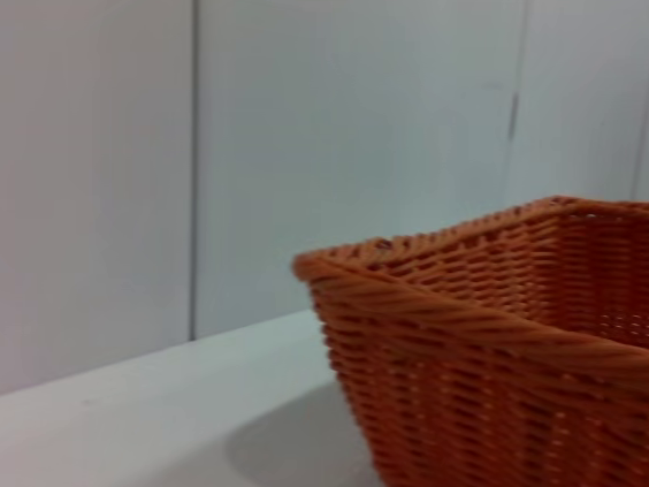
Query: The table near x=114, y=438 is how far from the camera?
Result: Approximately 33.6 centimetres.
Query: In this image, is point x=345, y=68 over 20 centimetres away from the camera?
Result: Yes.
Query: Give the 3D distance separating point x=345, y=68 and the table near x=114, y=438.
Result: Approximately 29.2 centimetres.
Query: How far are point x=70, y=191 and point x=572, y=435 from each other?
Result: Approximately 26.8 centimetres.
